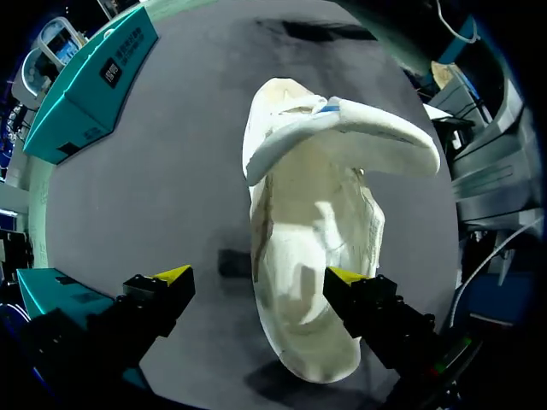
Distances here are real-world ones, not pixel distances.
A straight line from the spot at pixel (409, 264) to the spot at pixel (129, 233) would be 15.6 inches long.
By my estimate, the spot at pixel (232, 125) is 8.6 inches from the camera.
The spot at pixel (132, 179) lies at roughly 8.2 inches from the camera.
